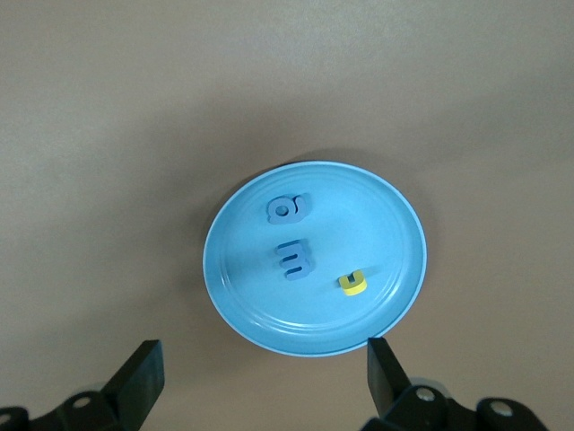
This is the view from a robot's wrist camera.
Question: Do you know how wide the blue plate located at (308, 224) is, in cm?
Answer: It measures about 19.6 centimetres.

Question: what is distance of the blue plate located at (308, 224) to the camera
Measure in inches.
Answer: Estimated at 12.4 inches.

